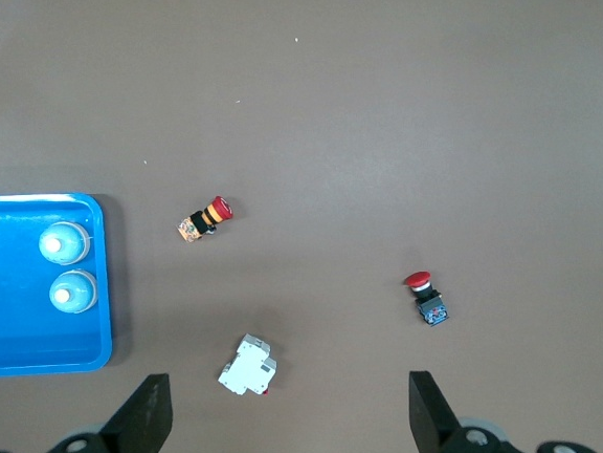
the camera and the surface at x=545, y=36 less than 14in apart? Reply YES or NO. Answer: NO.
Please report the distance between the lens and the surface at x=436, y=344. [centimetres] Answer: Roughly 63.6cm.
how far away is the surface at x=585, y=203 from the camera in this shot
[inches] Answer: Roughly 24.6in.
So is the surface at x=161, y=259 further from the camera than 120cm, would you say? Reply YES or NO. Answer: NO.
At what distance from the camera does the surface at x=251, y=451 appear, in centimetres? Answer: Roughly 64.3cm.
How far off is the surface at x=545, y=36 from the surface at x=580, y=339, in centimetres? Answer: Roughly 48.6cm.
